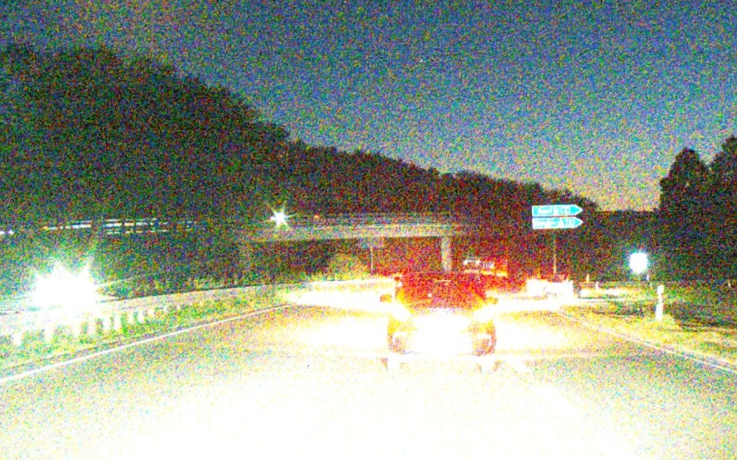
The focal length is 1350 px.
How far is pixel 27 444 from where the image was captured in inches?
460

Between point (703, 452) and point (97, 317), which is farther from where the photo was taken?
point (97, 317)

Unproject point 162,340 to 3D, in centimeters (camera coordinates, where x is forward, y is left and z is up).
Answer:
(2798, 428, -219)

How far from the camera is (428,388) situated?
57.8 feet

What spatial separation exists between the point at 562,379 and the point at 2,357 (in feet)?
30.5

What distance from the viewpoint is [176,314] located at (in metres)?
37.8

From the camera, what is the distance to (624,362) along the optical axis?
23007 mm

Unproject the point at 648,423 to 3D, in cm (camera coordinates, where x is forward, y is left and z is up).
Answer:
(1380, -289, -191)

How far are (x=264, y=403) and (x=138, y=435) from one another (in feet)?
10.3

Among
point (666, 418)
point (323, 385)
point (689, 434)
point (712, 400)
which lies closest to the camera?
point (689, 434)

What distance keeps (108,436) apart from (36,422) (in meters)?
1.25

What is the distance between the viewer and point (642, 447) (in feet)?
39.0

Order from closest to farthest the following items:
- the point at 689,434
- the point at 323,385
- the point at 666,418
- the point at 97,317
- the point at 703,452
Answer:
the point at 703,452 < the point at 689,434 < the point at 666,418 < the point at 323,385 < the point at 97,317

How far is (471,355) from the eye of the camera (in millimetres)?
18761

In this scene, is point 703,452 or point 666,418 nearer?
point 703,452

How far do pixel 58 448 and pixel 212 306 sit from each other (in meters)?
32.6

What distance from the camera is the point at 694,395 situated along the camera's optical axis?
55.3 ft

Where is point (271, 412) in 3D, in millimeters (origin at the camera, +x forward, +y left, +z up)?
(14254, 1029, -1849)

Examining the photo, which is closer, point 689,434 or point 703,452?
point 703,452

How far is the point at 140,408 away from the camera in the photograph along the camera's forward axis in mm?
14668

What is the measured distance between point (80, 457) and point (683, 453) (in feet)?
16.6

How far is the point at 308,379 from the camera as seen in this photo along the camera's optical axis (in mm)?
18558

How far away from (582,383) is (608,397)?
78.6 inches
